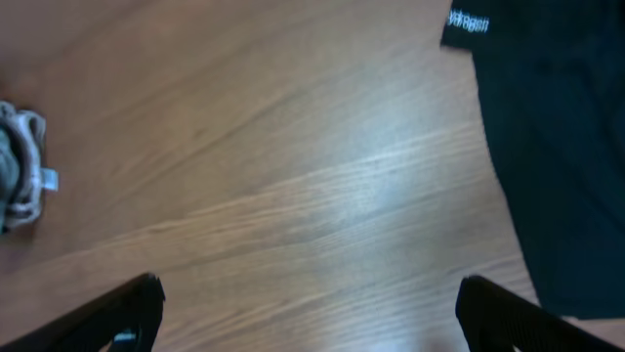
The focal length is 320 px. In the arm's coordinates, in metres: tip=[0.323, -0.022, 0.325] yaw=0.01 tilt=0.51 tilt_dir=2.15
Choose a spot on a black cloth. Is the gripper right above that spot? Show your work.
Black cloth: pixel (545, 44)
Going straight down, the gripper lands at: (385, 201)
Gap right in the picture: about 0.171 m
Gap up in the picture: about 0.177 m
Picture right, in the arm's axes = (cos(yaw), sin(yaw)) = (cos(0.01), sin(0.01)) = (1.000, 0.010)
Picture up, in the arm's axes = (-sin(yaw), cos(yaw)) = (-0.010, 1.000)
Move = gap right * picture right + gap up * picture up = 0.171 * (1.000, 0.010) + 0.177 * (-0.010, 1.000) = (0.169, 0.179) m
Target = tip + move = (0.323, -0.022) + (0.169, 0.179) = (0.492, 0.157) m
Distance to move = sqrt(0.169^2 + 0.179^2) = 0.246 m
Lined up (within 0.02 m)? 0.246 >= 0.02, so no
